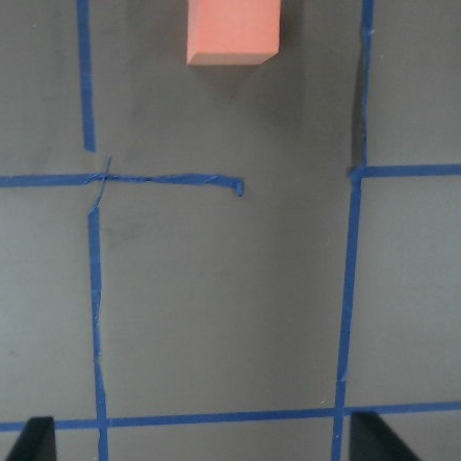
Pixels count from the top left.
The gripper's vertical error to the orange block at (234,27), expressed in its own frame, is 19.9 centimeters up.
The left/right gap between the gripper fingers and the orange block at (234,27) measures 3.7 centimeters right.
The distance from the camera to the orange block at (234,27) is 34.9 centimeters.
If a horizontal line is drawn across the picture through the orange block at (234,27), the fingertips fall below it.
